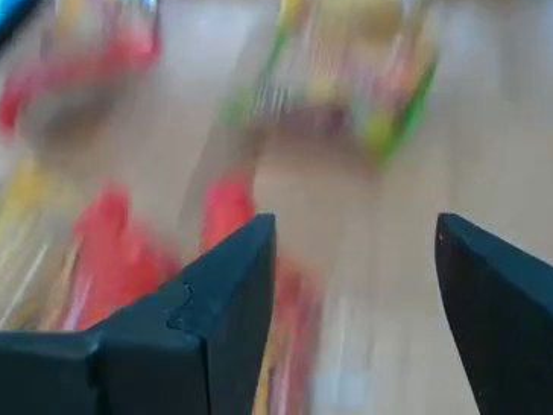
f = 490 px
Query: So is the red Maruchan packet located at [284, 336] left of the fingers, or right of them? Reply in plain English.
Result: Should be left.
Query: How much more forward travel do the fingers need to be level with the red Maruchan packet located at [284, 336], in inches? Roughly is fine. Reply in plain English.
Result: 4in more.
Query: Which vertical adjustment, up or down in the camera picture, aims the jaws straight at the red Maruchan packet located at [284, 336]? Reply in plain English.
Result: Down in the wrist-cam view.
